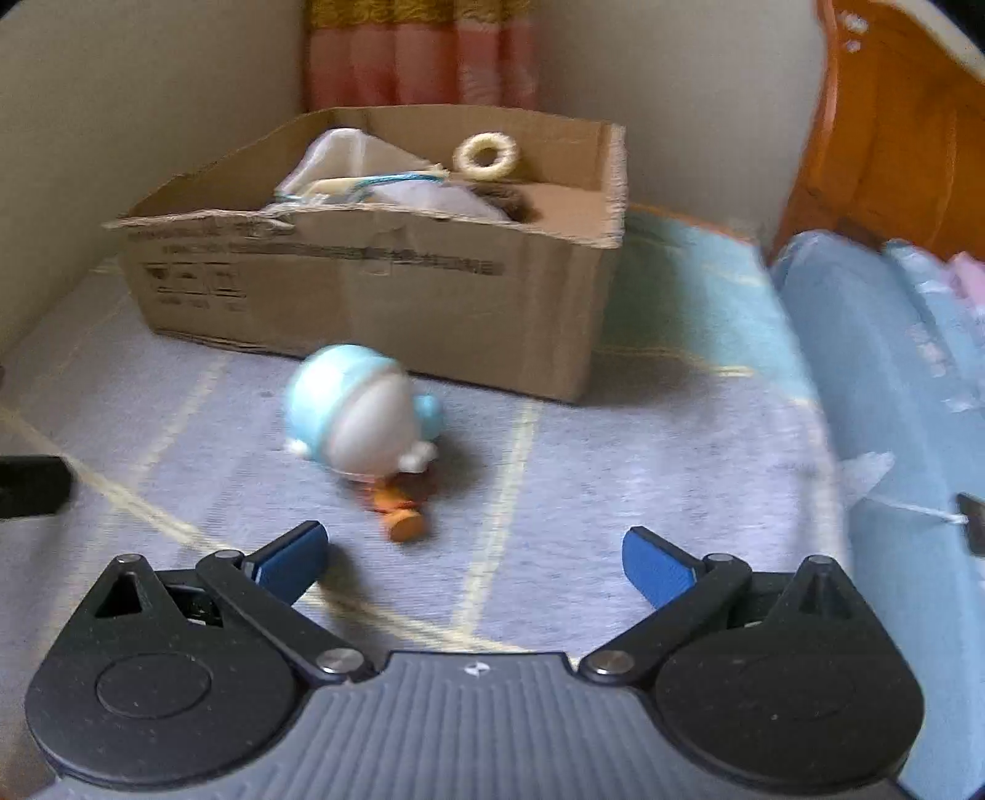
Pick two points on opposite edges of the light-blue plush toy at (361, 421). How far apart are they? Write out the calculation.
Actual size ≈ 4.2 cm
Opposite edges: (337, 472), (391, 359)
Apparent size = √((391 - 337)² + (472 - 359)²) = 125 px
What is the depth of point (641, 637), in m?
0.06
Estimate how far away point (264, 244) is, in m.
0.16
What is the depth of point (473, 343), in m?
0.18
